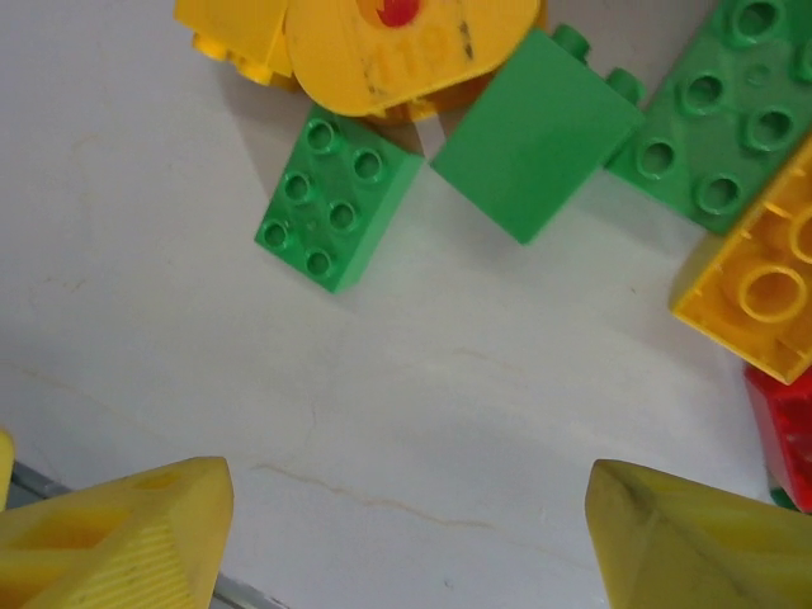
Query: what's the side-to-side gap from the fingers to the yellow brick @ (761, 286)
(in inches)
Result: right by 3.3
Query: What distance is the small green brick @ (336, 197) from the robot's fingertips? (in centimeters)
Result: 8.4
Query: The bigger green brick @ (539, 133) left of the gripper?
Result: No.
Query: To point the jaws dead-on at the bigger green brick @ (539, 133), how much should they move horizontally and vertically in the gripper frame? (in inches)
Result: right by 1.1; up by 2.2
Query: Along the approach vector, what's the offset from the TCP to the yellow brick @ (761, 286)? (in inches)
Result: 1.5
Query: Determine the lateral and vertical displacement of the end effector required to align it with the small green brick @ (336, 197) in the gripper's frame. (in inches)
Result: left by 0.8; up by 1.4
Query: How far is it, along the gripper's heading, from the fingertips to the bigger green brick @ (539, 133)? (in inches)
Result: 2.0
